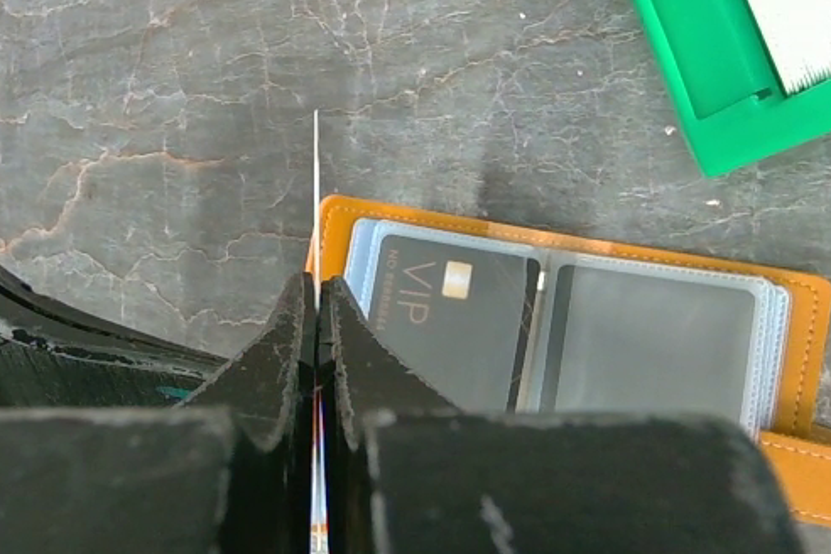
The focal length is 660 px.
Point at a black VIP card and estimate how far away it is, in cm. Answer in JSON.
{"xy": [451, 301], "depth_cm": 20.8}
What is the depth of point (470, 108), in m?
0.237
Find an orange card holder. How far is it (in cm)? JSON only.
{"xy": [823, 467], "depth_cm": 17.6}
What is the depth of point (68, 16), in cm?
32.8
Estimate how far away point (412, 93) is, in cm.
24.7
